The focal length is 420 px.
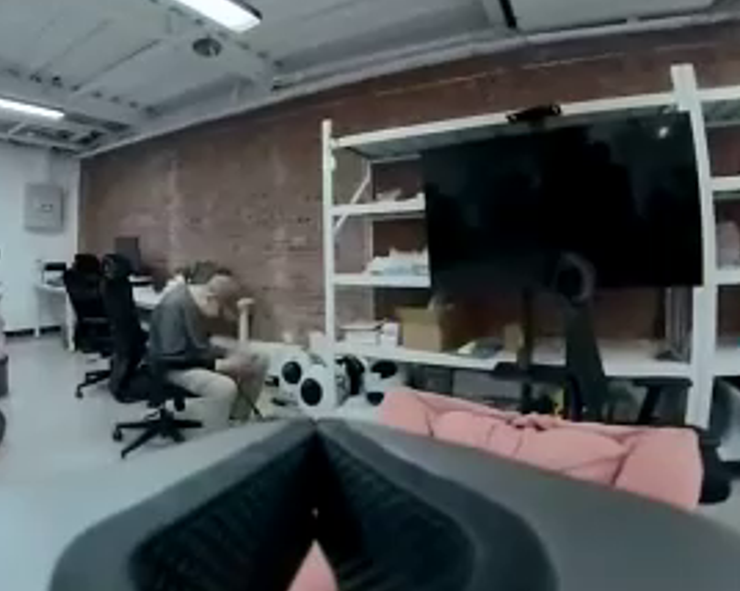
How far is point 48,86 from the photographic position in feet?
9.350

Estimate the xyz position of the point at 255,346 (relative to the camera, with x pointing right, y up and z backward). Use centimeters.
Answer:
(-94.3, -44.4, -340.8)

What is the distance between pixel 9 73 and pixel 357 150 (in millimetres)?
3253

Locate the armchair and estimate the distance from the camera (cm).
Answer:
(567, 454), 72.9 cm

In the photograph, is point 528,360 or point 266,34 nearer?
point 528,360

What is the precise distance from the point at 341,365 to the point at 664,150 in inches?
87.58

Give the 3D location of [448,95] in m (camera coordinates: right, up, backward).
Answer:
(0.563, 1.336, -2.593)

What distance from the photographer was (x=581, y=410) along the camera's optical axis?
1.360 meters

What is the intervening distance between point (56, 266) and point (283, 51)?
385.6 centimetres

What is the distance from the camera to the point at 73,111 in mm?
3141

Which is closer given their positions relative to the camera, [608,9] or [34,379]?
[608,9]

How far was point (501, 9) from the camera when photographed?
2.111m

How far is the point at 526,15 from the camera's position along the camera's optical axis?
78.97 inches

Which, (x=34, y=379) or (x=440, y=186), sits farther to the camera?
(x=34, y=379)

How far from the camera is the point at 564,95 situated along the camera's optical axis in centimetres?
229.1

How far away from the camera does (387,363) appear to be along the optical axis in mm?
2695

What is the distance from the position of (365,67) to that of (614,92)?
1696mm

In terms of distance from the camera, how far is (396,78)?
107.20 inches
